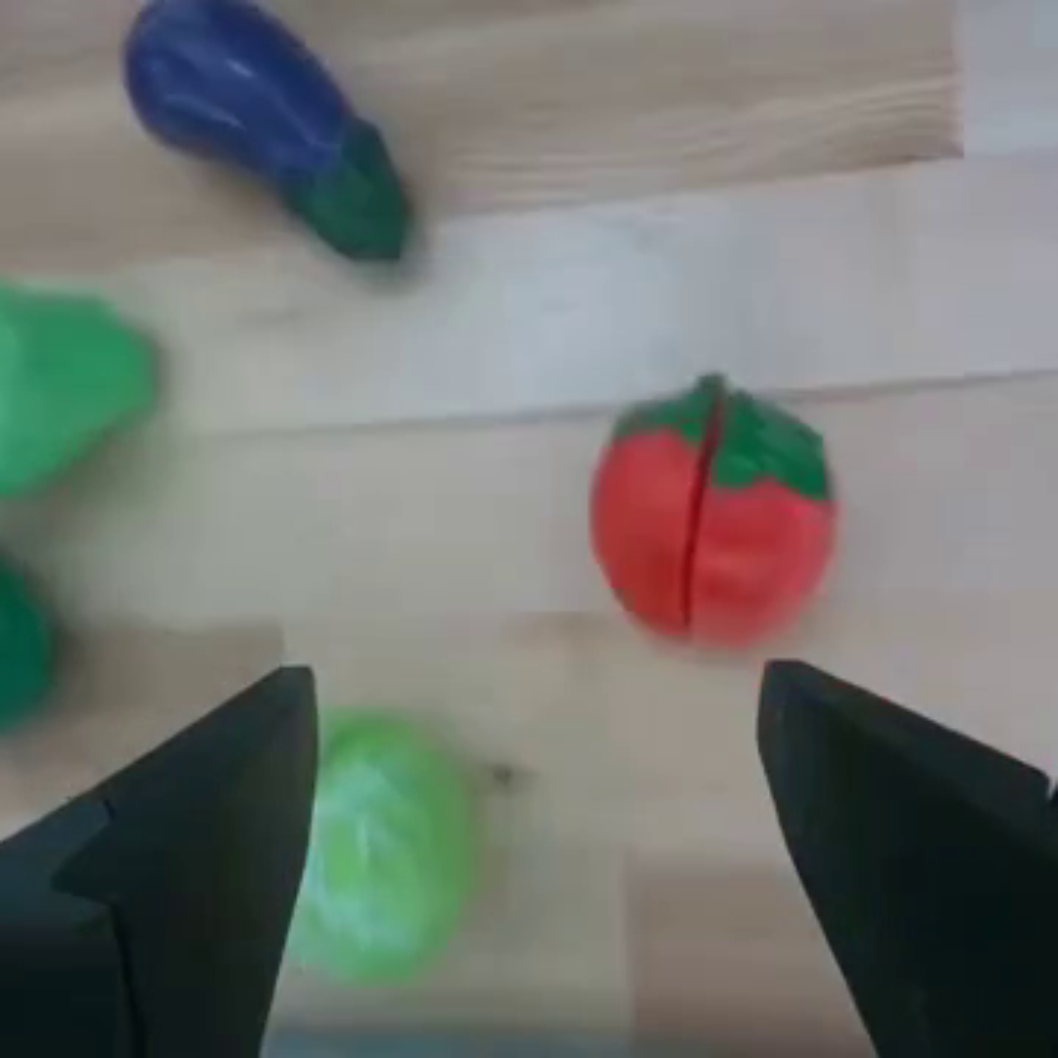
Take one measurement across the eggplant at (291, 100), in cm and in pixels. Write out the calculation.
Real span ≈ 2.8 cm
Edge pixels: (245, 174), (318, 60)
Span in pixels = sqrt((318 - 245)^2 + (174 - 60)^2) = 135 px
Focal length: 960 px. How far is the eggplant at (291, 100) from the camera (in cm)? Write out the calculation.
Distance from the camera = focal length * real span / span in pixels = 960 * 2.8 / 135 = 19.9 cm
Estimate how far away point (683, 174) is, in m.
0.20
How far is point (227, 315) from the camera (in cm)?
22.4
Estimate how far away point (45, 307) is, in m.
0.21
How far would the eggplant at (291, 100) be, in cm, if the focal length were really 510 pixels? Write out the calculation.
Distance from the camera = focal length * real span / span in pixels = 510 * 2.8 / 135 = 10.6 cm
